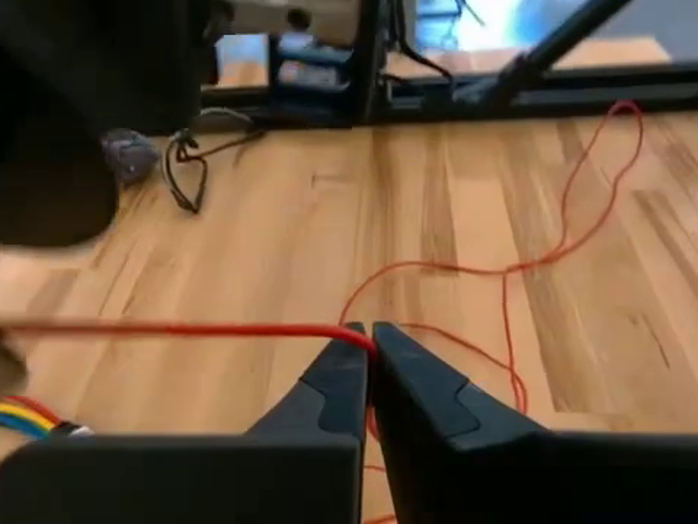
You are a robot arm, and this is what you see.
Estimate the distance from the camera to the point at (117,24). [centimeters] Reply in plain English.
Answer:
11 centimetres or so.
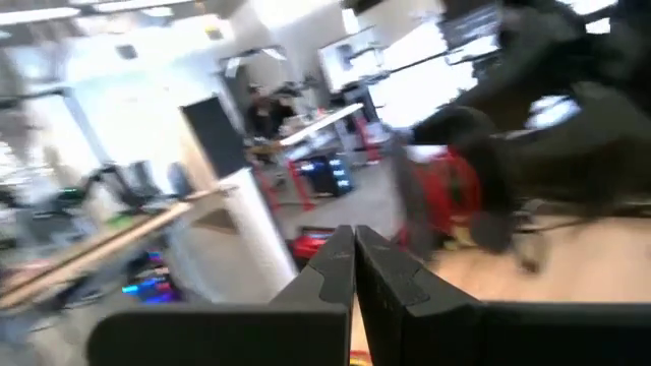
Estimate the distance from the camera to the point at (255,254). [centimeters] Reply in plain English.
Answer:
157 centimetres or so.
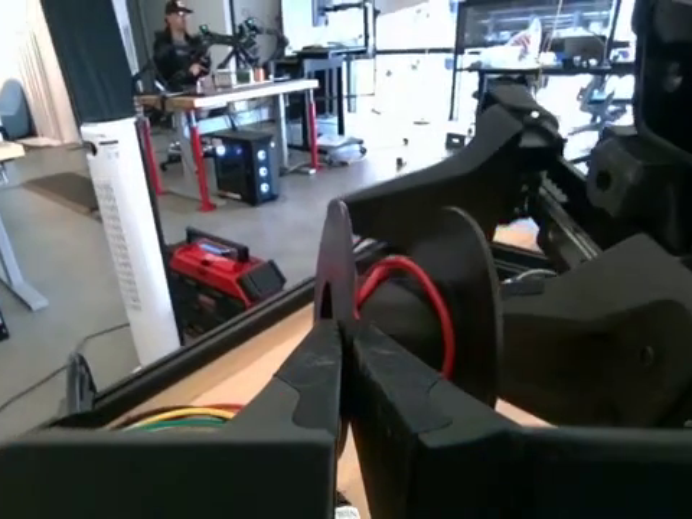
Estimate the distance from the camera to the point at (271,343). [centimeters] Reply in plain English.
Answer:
48 centimetres or so.
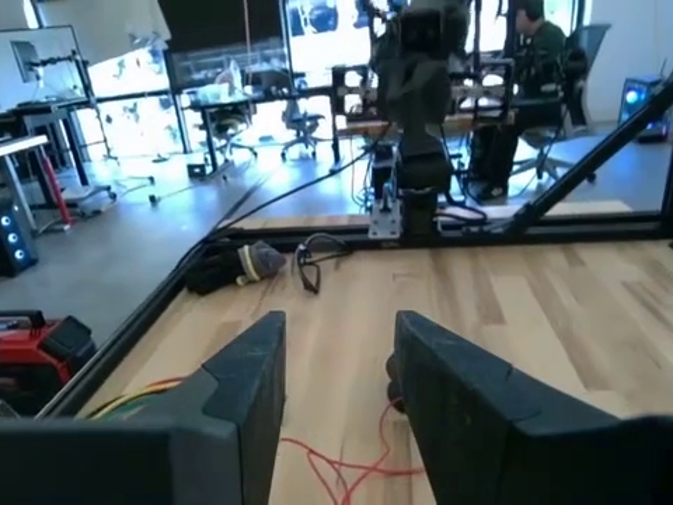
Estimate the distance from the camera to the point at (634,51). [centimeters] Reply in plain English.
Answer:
397 centimetres or so.
